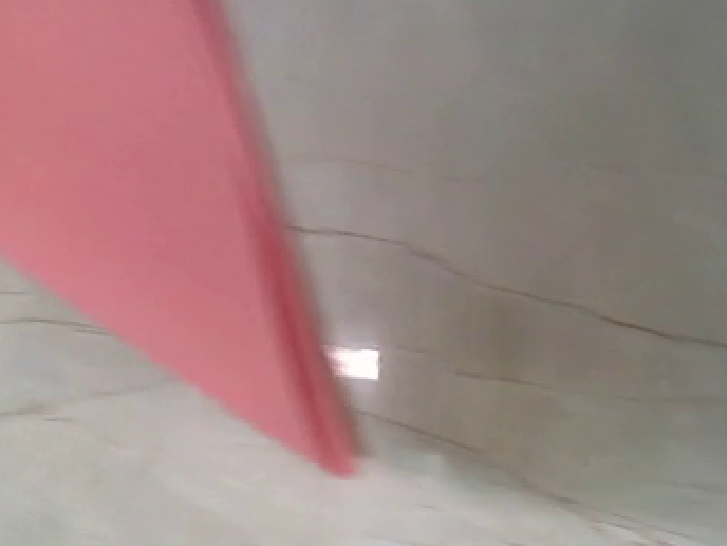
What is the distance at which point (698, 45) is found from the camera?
0.274 ft

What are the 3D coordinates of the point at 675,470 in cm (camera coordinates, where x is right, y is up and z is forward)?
(3.7, -2.4, 9.9)

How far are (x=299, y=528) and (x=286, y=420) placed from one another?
0.02 metres

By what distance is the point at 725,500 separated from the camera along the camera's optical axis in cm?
9.9

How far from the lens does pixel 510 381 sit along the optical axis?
101 mm

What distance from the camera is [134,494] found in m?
0.13

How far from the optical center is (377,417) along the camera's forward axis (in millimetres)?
109

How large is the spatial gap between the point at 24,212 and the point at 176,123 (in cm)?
2.8

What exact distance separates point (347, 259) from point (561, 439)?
0.112ft

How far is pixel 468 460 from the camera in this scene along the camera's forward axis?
10.7 centimetres

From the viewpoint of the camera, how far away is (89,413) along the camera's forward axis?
0.12m

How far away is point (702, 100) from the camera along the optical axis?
8.5 cm

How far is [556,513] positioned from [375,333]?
3.3 cm

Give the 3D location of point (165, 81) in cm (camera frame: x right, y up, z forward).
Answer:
(-2.4, 2.3, 10.0)

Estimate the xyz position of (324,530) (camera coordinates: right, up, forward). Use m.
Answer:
(-0.006, -0.037, 0.117)

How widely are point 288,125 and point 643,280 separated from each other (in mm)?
44

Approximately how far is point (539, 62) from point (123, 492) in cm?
8.8

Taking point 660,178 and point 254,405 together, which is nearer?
point 660,178

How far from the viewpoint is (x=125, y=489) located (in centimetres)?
12.6

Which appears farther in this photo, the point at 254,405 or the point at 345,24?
the point at 254,405
